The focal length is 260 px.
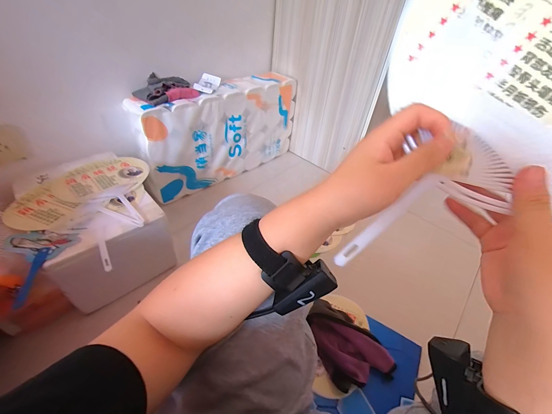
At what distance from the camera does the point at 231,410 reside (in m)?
0.30

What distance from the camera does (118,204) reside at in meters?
0.62

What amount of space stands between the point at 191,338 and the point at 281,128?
990 mm

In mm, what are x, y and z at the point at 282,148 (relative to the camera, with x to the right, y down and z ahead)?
(28, -265, 1189)

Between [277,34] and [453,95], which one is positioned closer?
[453,95]

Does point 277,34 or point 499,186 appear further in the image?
point 277,34

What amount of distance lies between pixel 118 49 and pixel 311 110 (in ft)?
2.23

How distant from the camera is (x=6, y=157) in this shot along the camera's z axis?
63.1cm

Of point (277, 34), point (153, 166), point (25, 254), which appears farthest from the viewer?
point (277, 34)

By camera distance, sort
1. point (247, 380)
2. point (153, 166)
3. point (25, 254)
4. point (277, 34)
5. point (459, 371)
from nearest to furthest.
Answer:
point (459, 371) < point (247, 380) < point (25, 254) < point (153, 166) < point (277, 34)

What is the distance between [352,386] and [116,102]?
37.99 inches

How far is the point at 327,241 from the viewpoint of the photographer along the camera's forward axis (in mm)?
866

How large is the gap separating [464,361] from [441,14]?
29.0cm

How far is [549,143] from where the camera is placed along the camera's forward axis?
185 millimetres

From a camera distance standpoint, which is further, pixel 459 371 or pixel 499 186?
pixel 459 371

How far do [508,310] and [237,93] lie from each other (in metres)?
0.88

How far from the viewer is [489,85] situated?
193 mm

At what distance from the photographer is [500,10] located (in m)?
0.18

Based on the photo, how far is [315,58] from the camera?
0.94 m

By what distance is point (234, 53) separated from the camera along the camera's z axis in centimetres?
102.5

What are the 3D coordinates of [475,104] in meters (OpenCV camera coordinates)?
(0.153, -0.079, 0.199)

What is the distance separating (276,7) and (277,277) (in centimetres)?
109.2

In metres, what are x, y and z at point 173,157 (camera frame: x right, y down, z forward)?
(-0.330, -0.159, 0.836)
